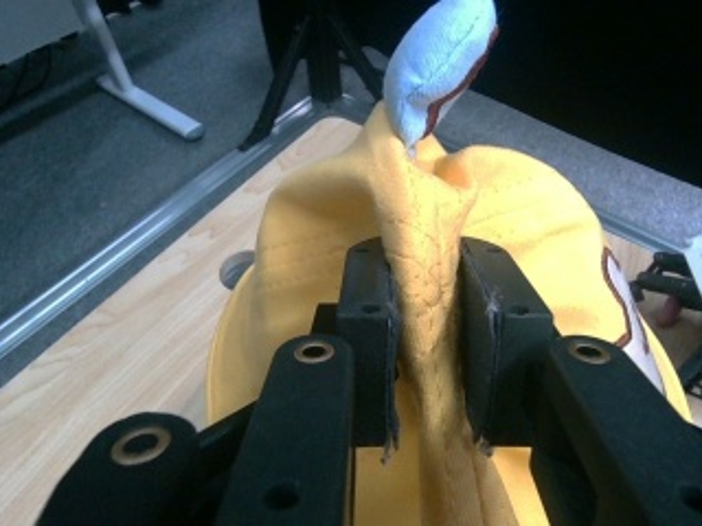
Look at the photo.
### Looking from the camera, how much further away is the spot at column 303, row 108 than the spot at column 685, row 99? (Unit: cm)
57.0

### Looking from the camera, how much further away is the spot at column 196, row 281 than the spot at column 301, row 485? (Unit: cm)
42.1

### Looking from the camera, how much further away is the spot at column 235, row 174 than the spot at column 77, row 408? (Unit: cm)
106.5

### Calculate the distance from the spot at column 380, row 38 to the spot at column 303, row 108. (Unit: cm)
34.9

### Please tell me the depth of the spot at column 380, row 38 as seen from the camera. (Unit: cm)
147.5

